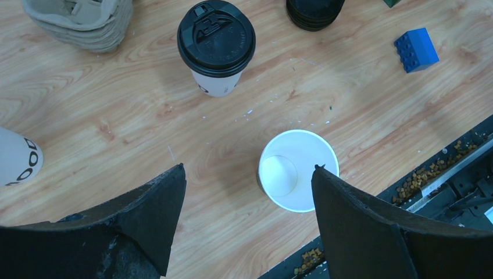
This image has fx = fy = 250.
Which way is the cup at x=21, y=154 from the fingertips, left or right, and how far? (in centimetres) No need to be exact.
Should be 27 cm to the left.
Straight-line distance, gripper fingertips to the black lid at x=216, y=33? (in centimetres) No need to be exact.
The black lid at x=216, y=33 is 19 cm away.
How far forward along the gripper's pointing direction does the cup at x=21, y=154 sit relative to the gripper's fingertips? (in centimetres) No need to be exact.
9 cm.
